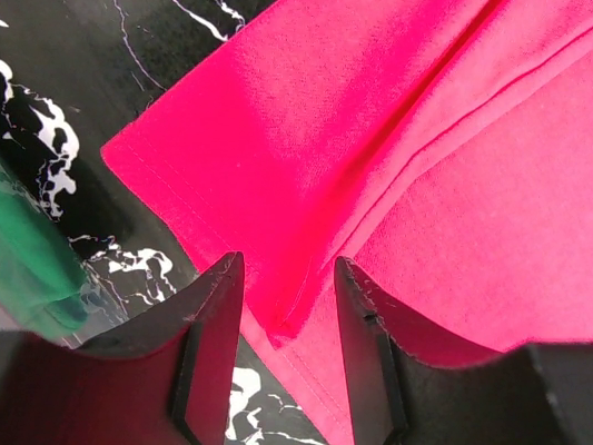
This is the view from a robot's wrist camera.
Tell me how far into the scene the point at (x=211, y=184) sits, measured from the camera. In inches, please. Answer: 7.4 inches.
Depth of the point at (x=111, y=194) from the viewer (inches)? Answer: 7.8 inches.
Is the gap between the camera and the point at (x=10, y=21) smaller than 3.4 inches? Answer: No.
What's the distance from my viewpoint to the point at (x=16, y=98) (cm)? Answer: 18.4 centimetres.
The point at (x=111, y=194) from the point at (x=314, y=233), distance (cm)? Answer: 9.5 centimetres.
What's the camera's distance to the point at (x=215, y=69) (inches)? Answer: 6.7 inches.
